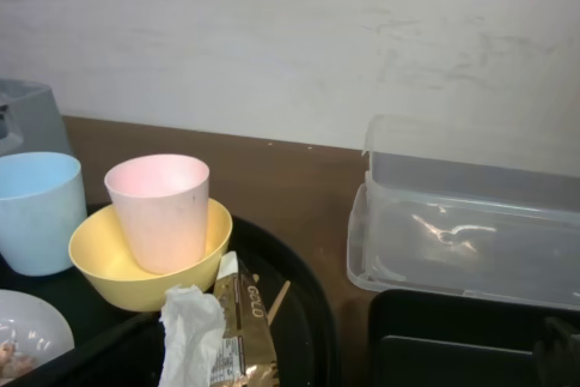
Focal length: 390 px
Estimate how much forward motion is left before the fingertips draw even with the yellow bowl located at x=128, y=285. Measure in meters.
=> 0.14
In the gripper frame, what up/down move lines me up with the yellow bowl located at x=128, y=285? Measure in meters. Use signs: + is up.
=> -0.10
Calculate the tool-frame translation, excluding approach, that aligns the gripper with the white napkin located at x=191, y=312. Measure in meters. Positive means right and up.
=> [-0.09, -0.08]
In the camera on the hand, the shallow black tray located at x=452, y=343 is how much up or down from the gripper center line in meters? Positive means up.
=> -0.16
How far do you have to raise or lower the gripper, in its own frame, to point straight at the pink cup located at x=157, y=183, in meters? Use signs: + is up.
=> -0.06
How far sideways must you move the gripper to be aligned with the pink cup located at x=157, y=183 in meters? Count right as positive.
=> -0.16
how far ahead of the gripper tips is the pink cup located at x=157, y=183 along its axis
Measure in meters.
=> 0.23
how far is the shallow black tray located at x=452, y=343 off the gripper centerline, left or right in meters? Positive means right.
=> 0.08
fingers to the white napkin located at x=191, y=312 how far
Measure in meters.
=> 0.16
